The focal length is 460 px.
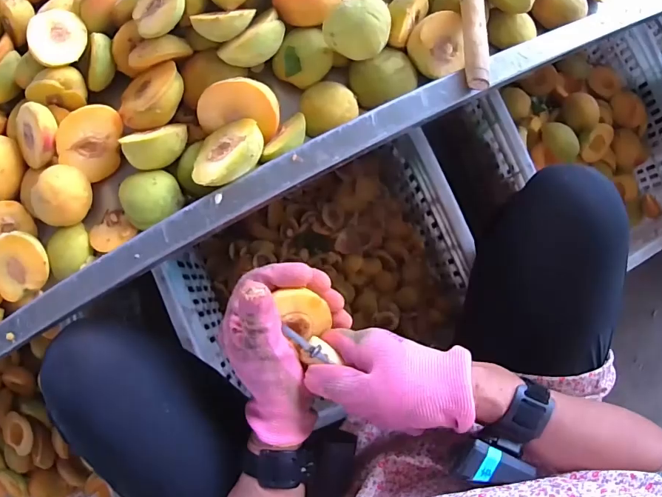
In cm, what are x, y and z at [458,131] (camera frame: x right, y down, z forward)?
(20.7, -19.0, 70.8)

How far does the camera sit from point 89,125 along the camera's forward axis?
35.4cm

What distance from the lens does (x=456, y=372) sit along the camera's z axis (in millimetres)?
315

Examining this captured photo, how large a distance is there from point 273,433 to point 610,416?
277 mm

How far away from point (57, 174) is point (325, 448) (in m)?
0.334

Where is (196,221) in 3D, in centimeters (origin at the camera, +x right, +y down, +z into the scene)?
(-10.5, -2.0, 34.5)

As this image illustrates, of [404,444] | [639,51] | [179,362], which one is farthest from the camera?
[639,51]

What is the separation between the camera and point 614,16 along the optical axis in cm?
37.3

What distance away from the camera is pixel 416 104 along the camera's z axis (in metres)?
0.358

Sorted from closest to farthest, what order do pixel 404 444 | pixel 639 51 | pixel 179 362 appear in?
pixel 404 444 < pixel 179 362 < pixel 639 51

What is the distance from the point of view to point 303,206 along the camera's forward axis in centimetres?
69.4

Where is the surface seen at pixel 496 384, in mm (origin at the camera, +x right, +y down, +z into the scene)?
(122, 103, 315)

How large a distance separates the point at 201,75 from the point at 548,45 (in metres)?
0.326

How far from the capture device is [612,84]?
2.098 ft

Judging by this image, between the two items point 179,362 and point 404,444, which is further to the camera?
point 179,362

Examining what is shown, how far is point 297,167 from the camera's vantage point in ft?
1.147

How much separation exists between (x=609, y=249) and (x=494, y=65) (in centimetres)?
19.3

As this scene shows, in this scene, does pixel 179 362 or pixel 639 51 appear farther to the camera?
pixel 639 51

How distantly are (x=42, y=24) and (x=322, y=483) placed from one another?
0.497m

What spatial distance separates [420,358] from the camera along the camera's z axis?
0.334m

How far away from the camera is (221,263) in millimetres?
693

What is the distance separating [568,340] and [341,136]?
26.6 cm
